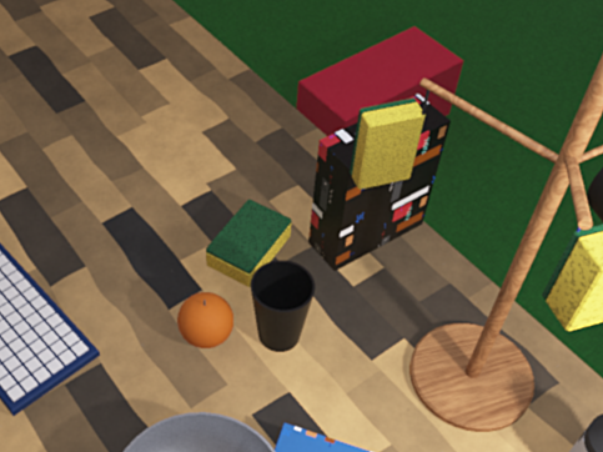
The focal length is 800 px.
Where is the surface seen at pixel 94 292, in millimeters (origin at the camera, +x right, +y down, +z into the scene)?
(-283, 91, 1062)

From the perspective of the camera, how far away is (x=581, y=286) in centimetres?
65.7

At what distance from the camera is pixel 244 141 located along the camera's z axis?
1.271m

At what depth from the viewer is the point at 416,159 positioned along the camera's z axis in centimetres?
103.9

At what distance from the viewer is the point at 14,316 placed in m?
1.008

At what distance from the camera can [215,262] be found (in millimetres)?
1085

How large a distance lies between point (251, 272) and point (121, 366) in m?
0.212

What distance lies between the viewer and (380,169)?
0.850 m

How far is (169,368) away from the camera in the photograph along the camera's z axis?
0.993 meters

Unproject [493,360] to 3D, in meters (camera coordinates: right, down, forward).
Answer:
(0.238, 0.168, 1.019)

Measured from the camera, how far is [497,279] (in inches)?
91.22
